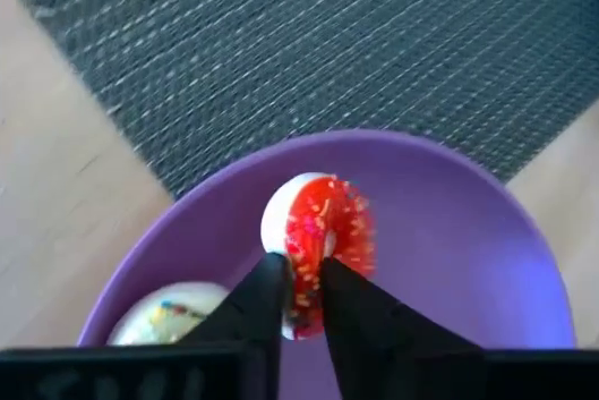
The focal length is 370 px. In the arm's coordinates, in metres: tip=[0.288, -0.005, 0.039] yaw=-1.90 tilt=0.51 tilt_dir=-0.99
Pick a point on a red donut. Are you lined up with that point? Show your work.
Red donut: pixel (321, 240)
Where the gripper would land: (260, 258)
Gap right in the image ≈ 0.001 m
Gap up in the image ≈ 0.010 m
Image right, in the arm's axes = (cos(yaw), sin(yaw)) = (cos(-1.90), sin(-1.90)) = (-0.323, -0.946)
Image up, in the arm's axes = (-sin(yaw), cos(yaw)) = (0.946, -0.323)
Move = gap right · image right + gap up · image up = 0.001 · (-0.323, -0.946) + 0.010 · (0.946, -0.323) = (0.009, -0.004) m
New position = tip + move = (0.288, -0.005) + (0.009, -0.004) = (0.297, -0.009) m
Distance to move = √(0.009² + (-0.004)²) = 0.010 m
Lined up (within 0.02 m)? 0.010 < 0.02, so yes
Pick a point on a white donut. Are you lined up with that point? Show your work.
White donut: pixel (170, 317)
Where the gripper would land: (260, 258)
Gap right in the image ≈ -0.038 m
Gap up in the image ≈ -0.013 m
Image right, in the arm's axes = (cos(yaw), sin(yaw)) = (cos(-1.90), sin(-1.90)) = (-0.323, -0.946)
Image up, in the arm's axes = (-sin(yaw), cos(yaw)) = (0.946, -0.323)
Move = gap right · image right + gap up · image up = -0.038 · (-0.323, -0.946) + (-0.013) · (0.946, -0.323) = (0.000, 0.040) m
New position = tip + move = (0.288, -0.005) + (0.000, 0.040) = (0.288, 0.035) m
Distance to move = √(0.000² + 0.040²) = 0.040 m
Lined up (within 0.02 m)? 0.040 ≥ 0.02, so no
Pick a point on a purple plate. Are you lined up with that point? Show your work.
Purple plate: pixel (473, 245)
Where the gripper would land: (260, 258)
Gap right in the image ≈ 0.097 m
Gap up in the image ≈ 0.005 m
Image right, in the arm's axes = (cos(yaw), sin(yaw)) = (cos(-1.90), sin(-1.90)) = (-0.323, -0.946)
Image up, in the arm's axes = (-sin(yaw), cos(yaw)) = (0.946, -0.323)
Move = gap right · image right + gap up · image up = 0.097 · (-0.323, -0.946) + 0.005 · (0.946, -0.323) = (-0.027, -0.093) m
New position = tip + move = (0.288, -0.005) + (-0.027, -0.093) = (0.261, -0.098) m
Distance to move = √((-0.027)² + (-0.093)²) = 0.097 m
Lined up (within 0.02 m)? 0.097 ≥ 0.02, so no
